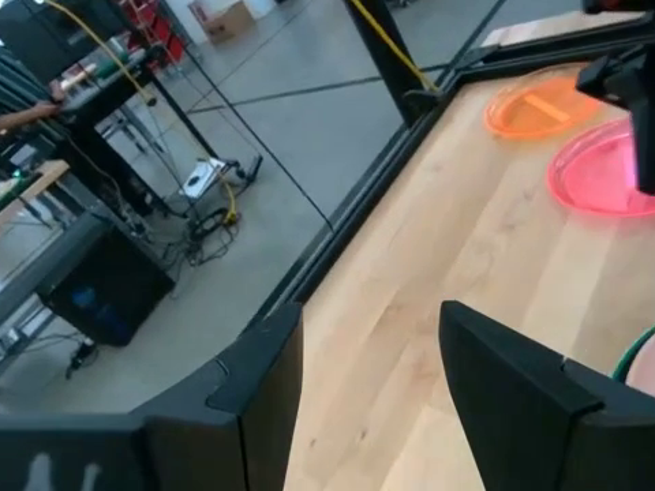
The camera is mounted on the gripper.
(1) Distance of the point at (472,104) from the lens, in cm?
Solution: 69.7 centimetres.
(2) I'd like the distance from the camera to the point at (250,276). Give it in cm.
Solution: 222.1 centimetres.
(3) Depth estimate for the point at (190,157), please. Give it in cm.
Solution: 344.9 centimetres.
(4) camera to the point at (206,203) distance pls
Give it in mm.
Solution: 2966 millimetres.
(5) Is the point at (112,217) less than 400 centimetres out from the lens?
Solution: Yes.
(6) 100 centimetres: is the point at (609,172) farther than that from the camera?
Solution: No.
